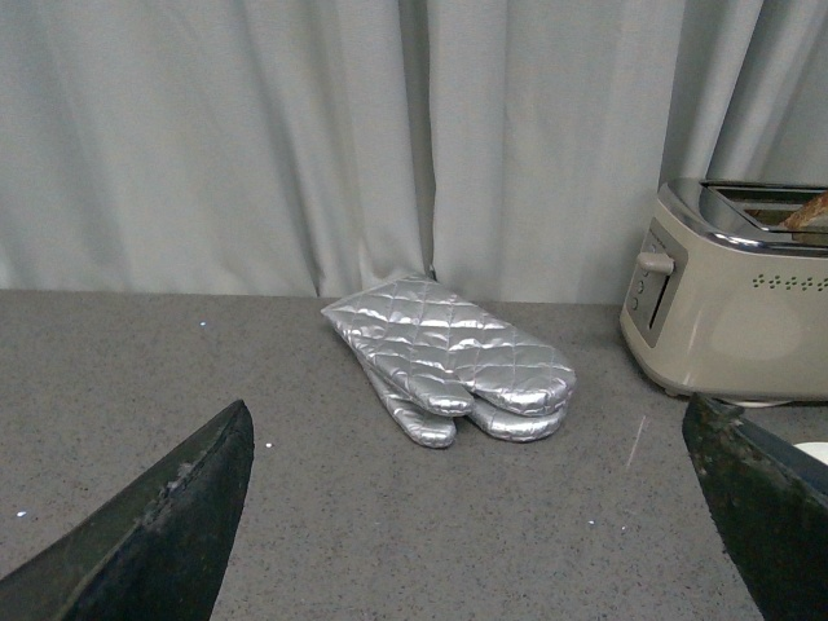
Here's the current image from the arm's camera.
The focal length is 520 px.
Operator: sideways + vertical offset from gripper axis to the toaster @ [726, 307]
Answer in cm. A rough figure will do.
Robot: Right 27 cm; down 15 cm
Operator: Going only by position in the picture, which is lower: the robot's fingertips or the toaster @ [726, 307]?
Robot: The robot's fingertips
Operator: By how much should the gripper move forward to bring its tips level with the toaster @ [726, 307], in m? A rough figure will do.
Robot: 0.32 m
